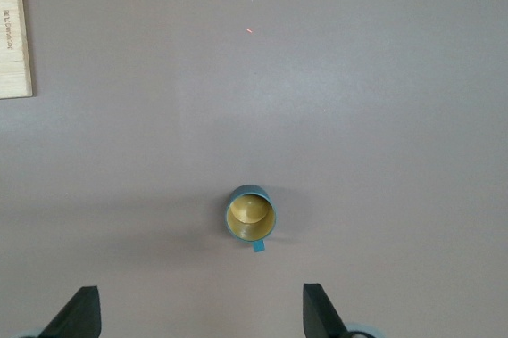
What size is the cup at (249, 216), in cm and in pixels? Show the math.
Physical size ≈ 9.7 cm
Endpoints: (240, 239), (262, 189)
Size in the image = √((262 − 240)² + (239 − 189)²) = 55 px
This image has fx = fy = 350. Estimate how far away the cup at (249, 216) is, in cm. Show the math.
Depth = focal length × physical size / size in the image = 350 × 9.7 / 55 = 61.7 cm
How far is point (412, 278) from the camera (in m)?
0.643
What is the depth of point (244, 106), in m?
0.630
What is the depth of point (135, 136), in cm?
64.9
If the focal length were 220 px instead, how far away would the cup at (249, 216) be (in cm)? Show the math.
Depth = focal length × physical size / size in the image = 220 × 9.7 / 55 = 38.8 cm
